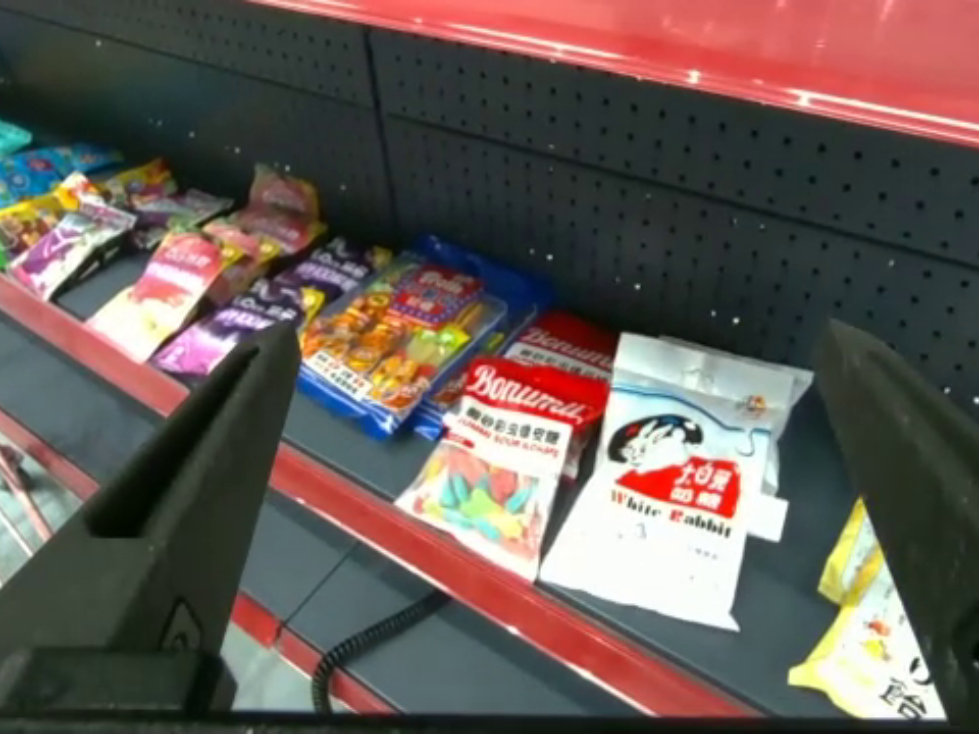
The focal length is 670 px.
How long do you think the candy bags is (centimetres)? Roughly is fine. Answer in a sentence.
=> Measured end to end, the candy bags is approximately 17 cm.
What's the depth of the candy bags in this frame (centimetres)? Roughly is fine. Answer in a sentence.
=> The estimated depth of the candy bags from the camera is 55 cm.
